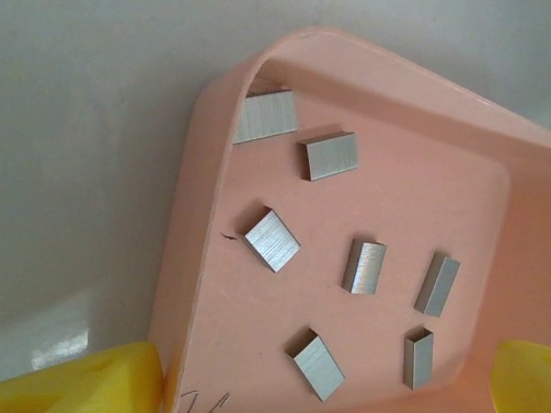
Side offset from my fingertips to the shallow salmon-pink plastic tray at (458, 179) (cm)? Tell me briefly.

6.0 cm right, roughly.

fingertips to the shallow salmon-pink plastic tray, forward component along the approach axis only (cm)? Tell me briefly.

Something like 11.1 cm.

